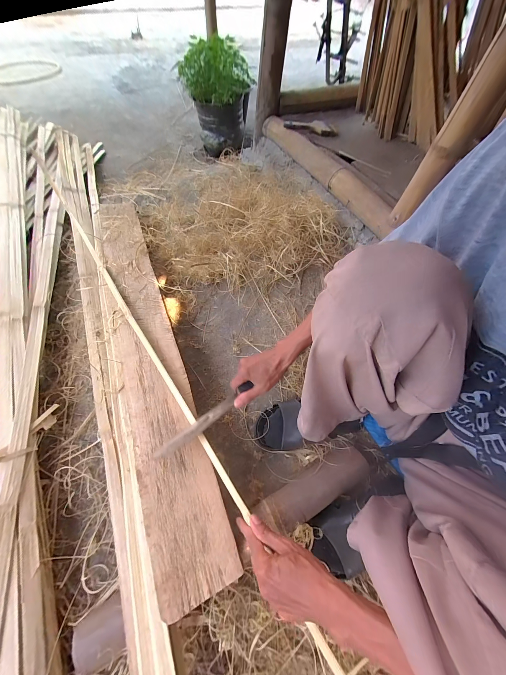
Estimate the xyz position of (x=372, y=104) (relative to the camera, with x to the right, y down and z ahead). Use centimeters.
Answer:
(52.1, -101.5, 102.5)

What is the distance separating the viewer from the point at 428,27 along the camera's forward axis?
726 mm

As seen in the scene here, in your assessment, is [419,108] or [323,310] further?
[419,108]

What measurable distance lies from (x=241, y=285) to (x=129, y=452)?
0.512 m

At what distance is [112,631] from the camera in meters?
0.352

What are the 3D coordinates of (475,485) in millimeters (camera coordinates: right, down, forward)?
(242, 160, 255)

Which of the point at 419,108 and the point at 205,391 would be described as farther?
the point at 419,108

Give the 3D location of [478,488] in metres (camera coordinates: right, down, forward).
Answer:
(0.239, 0.160, 0.249)

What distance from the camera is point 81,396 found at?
1.897 ft

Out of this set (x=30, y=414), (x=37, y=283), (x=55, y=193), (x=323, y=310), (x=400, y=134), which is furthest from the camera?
(x=400, y=134)

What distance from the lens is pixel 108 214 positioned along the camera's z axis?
0.806 m

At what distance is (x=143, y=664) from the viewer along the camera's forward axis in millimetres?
326

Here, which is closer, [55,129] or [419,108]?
[419,108]

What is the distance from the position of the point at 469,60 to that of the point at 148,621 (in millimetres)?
1724

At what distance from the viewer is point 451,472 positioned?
0.287 meters

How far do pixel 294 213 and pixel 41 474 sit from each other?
95.5 cm

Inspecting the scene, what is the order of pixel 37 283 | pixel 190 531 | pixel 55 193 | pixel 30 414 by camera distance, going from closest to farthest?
1. pixel 190 531
2. pixel 30 414
3. pixel 37 283
4. pixel 55 193

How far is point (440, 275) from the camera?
165mm

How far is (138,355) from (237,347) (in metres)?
0.249

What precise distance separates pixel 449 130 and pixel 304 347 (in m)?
0.571

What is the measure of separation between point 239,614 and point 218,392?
38.8 centimetres

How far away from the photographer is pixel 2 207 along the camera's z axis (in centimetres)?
71.7

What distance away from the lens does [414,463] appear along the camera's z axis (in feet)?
1.149
